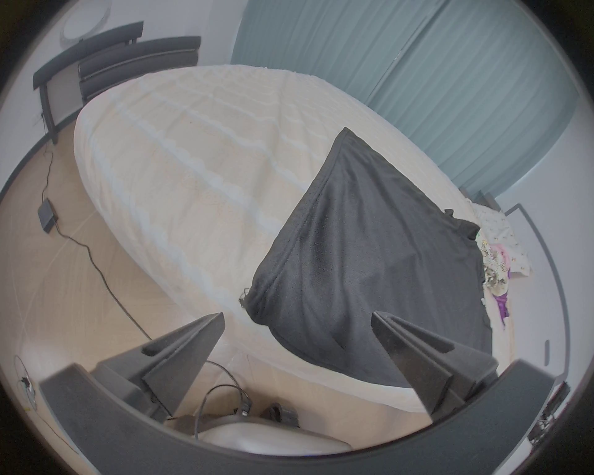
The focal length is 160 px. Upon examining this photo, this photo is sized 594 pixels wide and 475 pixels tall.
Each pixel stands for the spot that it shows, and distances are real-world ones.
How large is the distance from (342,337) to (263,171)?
183mm

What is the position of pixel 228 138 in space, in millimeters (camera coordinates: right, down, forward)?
(-89, -130, 180)

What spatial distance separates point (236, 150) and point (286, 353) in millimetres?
217

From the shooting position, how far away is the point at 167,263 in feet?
0.368

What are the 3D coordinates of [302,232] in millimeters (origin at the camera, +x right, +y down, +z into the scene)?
(6, -5, 151)

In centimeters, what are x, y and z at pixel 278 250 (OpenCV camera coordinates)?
(-1.6, 1.1, 13.6)

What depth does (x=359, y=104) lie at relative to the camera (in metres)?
0.798

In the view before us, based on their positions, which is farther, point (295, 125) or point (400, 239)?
point (295, 125)

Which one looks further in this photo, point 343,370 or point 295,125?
point 295,125

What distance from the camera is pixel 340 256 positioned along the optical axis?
15.0 cm

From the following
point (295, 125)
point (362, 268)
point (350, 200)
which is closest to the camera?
point (362, 268)

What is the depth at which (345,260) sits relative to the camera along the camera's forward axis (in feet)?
0.492

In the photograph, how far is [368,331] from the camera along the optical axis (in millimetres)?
123

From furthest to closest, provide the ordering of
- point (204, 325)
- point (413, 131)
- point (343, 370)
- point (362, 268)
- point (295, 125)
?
1. point (413, 131)
2. point (295, 125)
3. point (362, 268)
4. point (343, 370)
5. point (204, 325)

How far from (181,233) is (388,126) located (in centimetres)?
112.8

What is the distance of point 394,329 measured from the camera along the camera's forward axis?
0.064 meters

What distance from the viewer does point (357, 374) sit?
103 mm

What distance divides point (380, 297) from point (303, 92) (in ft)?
2.140

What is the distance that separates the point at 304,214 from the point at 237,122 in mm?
185

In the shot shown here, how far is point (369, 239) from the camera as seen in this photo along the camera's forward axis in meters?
0.179

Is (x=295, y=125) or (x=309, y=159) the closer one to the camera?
(x=309, y=159)

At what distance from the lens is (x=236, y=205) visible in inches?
5.53

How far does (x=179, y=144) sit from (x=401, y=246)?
31.4 centimetres
